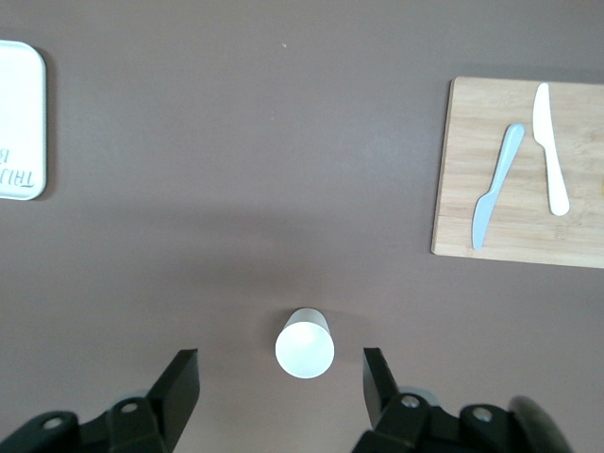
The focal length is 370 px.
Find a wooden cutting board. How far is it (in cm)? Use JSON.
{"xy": [525, 233], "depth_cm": 49.8}
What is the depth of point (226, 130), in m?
0.52
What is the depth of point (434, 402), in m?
0.55
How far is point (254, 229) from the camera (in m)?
0.53
